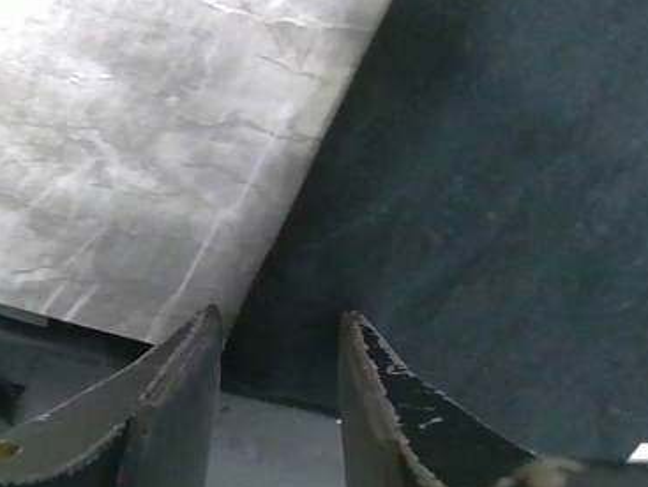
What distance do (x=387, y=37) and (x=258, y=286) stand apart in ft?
0.189

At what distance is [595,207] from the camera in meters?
0.165

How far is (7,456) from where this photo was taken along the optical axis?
0.069 meters

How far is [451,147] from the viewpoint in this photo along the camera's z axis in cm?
14.6

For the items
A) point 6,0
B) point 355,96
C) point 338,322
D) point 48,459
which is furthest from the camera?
point 338,322

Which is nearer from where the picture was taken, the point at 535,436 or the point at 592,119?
the point at 592,119

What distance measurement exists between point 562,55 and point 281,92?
5.9 cm

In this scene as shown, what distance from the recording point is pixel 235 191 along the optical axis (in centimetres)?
13.7

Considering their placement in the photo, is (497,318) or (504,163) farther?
(497,318)

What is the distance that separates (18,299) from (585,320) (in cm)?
13.9

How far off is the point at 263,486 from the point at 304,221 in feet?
0.245

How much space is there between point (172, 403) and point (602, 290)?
0.407 feet

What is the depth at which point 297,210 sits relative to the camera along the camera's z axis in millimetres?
143

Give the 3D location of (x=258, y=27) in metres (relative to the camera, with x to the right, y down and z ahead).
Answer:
(-0.012, -0.038, 0.122)

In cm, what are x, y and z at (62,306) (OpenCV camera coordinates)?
(-5.3, 1.3, 13.8)

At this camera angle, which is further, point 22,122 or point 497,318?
point 497,318

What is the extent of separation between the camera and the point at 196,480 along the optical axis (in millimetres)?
126

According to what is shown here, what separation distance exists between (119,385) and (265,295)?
0.056 metres

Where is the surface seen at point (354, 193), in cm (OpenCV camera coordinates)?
(0.6, -1.0, 14.5)

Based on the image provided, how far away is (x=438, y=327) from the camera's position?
6.71 inches

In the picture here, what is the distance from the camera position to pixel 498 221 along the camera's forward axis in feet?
0.523

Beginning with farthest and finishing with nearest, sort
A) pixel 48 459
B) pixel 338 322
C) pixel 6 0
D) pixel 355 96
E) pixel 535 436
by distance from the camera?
pixel 535 436 → pixel 338 322 → pixel 355 96 → pixel 6 0 → pixel 48 459

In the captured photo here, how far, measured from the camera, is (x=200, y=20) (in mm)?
119
